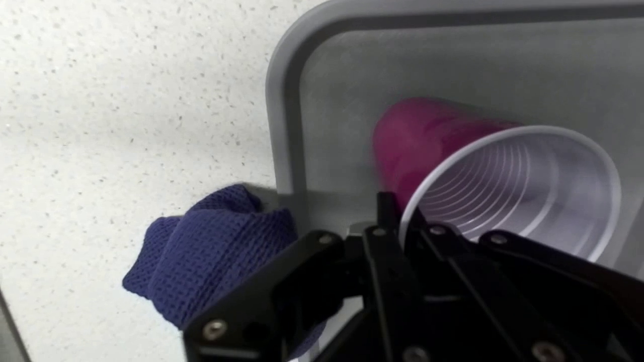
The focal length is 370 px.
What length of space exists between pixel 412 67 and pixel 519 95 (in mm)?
77

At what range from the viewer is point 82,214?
28.5cm

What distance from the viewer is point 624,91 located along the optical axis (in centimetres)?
24.8

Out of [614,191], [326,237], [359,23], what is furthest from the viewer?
[359,23]

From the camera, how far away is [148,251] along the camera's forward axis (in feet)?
0.904

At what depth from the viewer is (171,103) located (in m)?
0.245

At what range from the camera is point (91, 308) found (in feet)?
1.094

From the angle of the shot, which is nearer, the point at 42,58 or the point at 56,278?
the point at 42,58

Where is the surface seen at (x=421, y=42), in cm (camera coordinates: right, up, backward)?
(6.0, 8.4, -22.9)

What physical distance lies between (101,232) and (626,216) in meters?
0.424

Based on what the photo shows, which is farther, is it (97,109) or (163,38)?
(97,109)

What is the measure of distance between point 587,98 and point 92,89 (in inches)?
12.98

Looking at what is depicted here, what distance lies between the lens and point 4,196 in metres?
0.276

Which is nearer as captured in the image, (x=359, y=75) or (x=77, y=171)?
(x=359, y=75)

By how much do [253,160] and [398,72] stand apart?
118mm

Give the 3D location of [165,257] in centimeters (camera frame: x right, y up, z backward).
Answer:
(-9.6, -4.8, -22.0)

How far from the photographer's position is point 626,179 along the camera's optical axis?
282 mm

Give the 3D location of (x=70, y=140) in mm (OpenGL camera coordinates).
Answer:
(-178, 25, -256)

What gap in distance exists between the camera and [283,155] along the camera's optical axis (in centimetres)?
25.2

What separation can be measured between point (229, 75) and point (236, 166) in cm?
6.6

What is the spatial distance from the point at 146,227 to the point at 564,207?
0.930ft

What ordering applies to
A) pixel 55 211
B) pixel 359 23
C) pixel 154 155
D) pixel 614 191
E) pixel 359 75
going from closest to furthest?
1. pixel 614 191
2. pixel 359 23
3. pixel 359 75
4. pixel 154 155
5. pixel 55 211

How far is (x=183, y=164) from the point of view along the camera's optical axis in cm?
26.7
